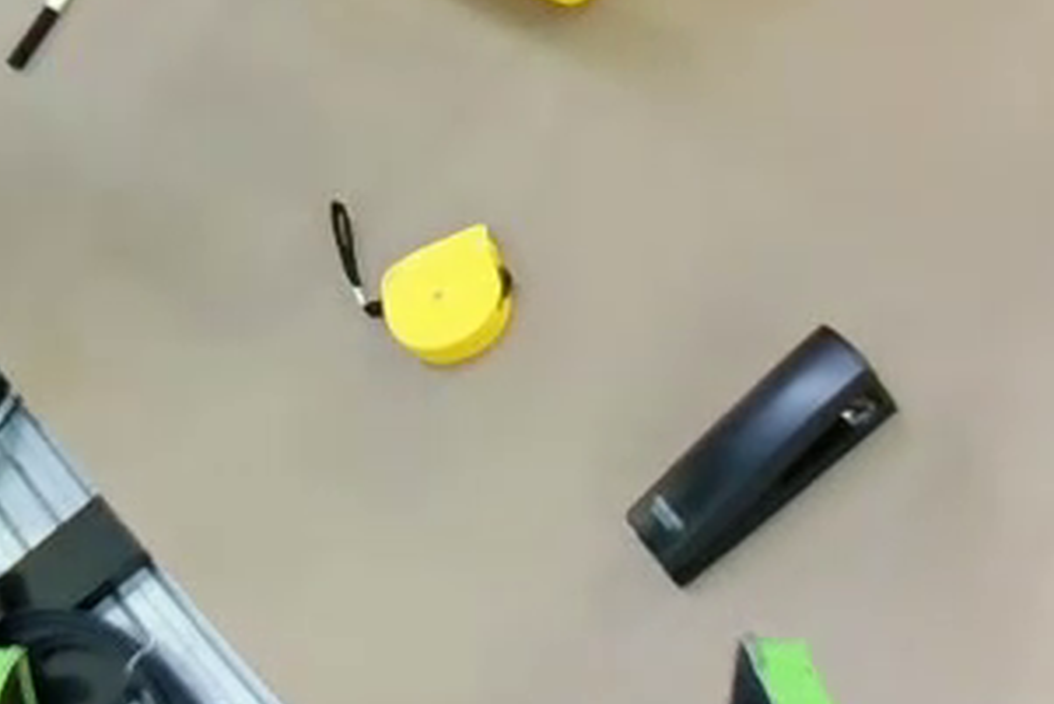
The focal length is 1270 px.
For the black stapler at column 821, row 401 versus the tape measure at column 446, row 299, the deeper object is the tape measure.
